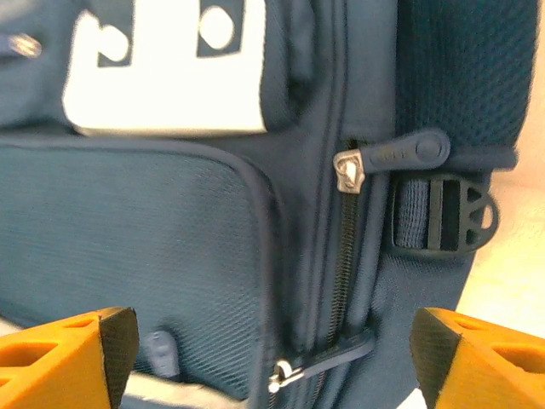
Between the spot at pixel 184,382 and the spot at pixel 488,342, the one lying at greater depth is the spot at pixel 184,382.
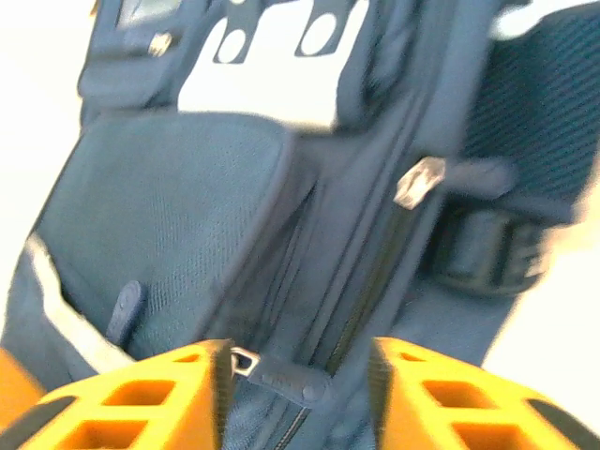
Between the spot at pixel 37,97 and the spot at pixel 572,159, the one lying at greater depth is the spot at pixel 37,97.
